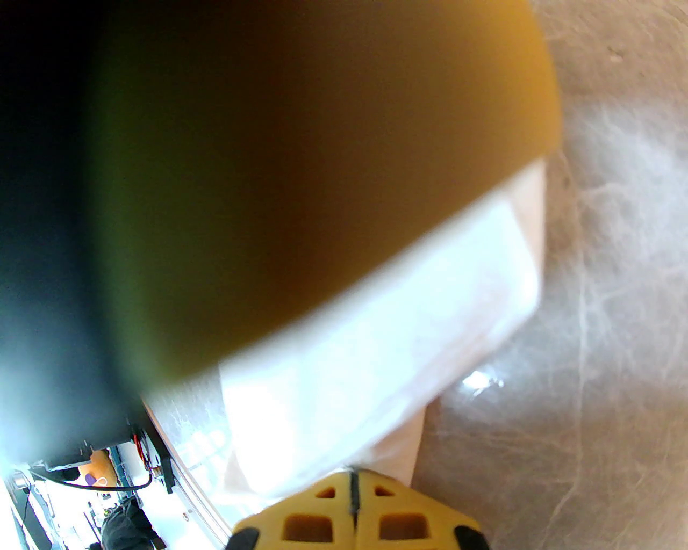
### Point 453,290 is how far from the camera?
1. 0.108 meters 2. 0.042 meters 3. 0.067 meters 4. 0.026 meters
3

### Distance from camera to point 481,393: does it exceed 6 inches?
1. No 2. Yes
1

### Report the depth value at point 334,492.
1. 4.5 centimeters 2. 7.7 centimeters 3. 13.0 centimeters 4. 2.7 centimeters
2

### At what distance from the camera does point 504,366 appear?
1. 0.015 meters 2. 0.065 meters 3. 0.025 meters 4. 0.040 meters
2

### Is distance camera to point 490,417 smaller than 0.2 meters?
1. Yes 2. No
1

